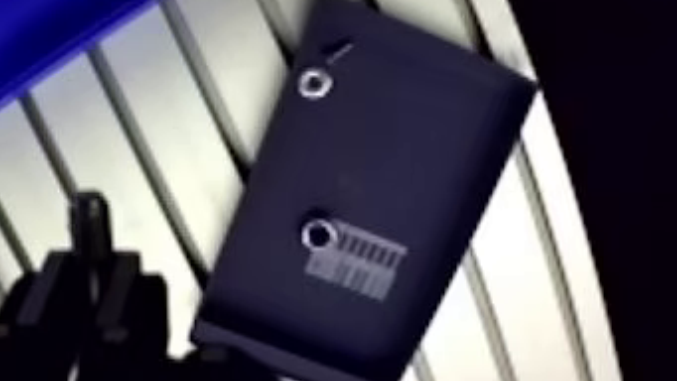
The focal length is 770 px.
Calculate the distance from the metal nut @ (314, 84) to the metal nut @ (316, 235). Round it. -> ~8 cm
